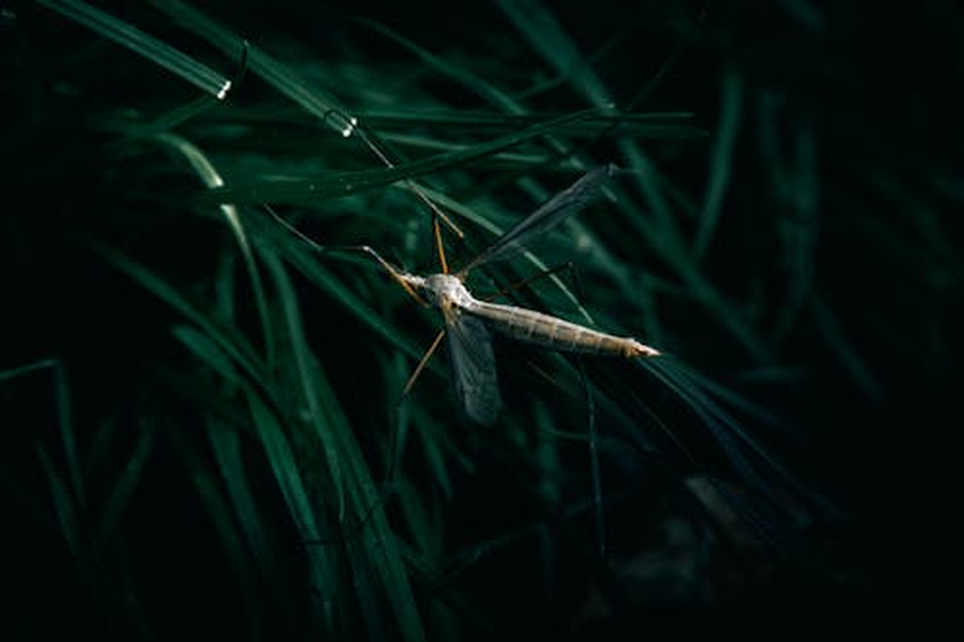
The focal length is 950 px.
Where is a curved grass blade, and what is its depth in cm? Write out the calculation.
Pixel: (376, 176)
Endpoints: (203, 199), (596, 110)
Apparent size = √((596 - 203)² + (199 - 110)²) = 403 px
Actual size ≈ 3.8 cm
Distance from the camera = focal length × actual size / apparent size = 950 × 3.8 / 403 = 9.0 cm
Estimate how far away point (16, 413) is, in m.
0.10
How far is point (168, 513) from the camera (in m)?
0.10
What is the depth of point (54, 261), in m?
0.11
